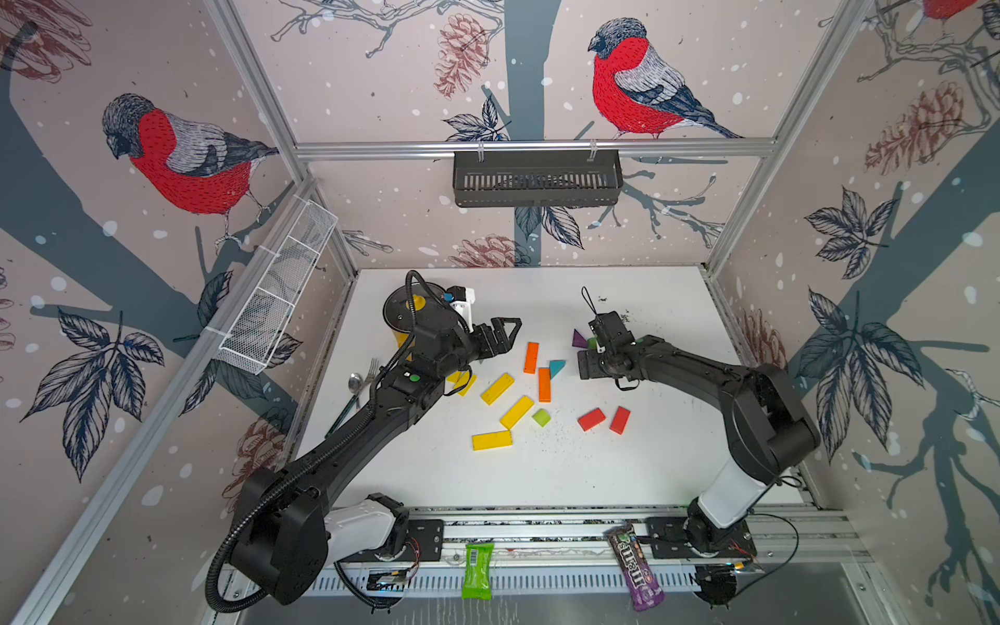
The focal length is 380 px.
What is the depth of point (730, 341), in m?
1.060
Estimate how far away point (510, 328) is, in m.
0.741
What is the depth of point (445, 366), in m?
0.645
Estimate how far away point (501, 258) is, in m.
1.254
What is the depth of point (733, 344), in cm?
106.4
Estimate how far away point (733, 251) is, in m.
1.176
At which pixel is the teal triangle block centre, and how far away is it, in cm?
(556, 365), 100.1 cm
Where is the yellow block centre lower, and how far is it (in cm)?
(524, 403), 93.4 cm
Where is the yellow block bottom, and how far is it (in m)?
(499, 439), 0.872 m
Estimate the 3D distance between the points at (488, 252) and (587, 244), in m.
0.318
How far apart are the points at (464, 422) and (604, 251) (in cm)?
69.2
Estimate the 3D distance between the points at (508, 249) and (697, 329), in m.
0.614
